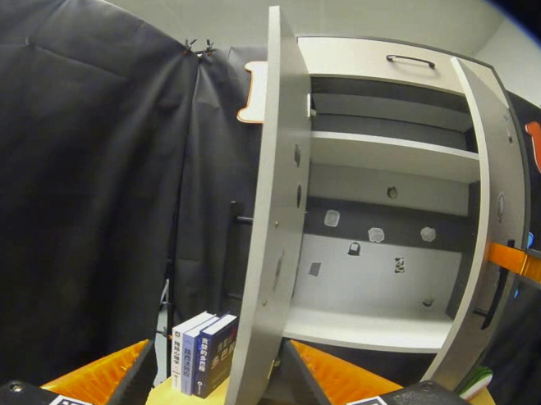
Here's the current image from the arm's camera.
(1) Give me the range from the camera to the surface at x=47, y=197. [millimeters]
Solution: Maybe 399mm.
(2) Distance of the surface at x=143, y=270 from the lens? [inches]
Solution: 28.1in or so.
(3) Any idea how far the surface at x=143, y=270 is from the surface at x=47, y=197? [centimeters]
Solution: Best guess: 41.5cm.
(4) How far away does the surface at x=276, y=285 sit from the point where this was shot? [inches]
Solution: Maybe 12.0in.
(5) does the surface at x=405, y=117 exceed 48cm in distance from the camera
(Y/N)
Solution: Y
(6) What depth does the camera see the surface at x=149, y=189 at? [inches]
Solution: I'd estimate 29.0in.
